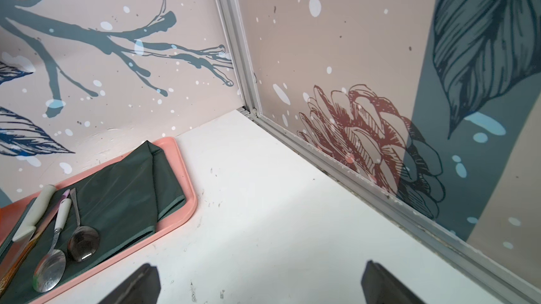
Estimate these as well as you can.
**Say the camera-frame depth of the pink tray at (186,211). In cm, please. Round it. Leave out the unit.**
32

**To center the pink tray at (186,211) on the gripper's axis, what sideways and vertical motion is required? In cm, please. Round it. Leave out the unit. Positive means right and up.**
-11, -13

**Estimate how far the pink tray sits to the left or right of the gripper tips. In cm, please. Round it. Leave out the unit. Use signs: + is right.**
-11

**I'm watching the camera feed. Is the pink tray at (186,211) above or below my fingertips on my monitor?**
above

